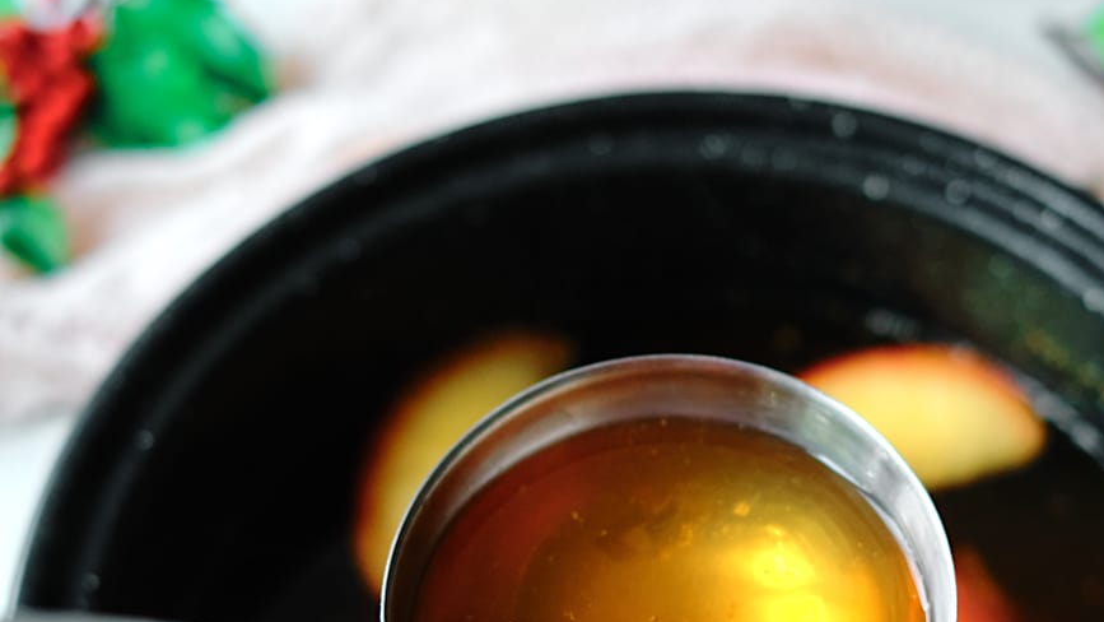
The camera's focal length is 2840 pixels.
<question>Width across the green holly leaf located at <172, 68>, please.</question>
<answer>4.2 cm.</answer>
<question>Please tell me the depth of the green holly leaf located at <172, 68> as seen from the camera.</question>
<answer>71.6 cm.</answer>
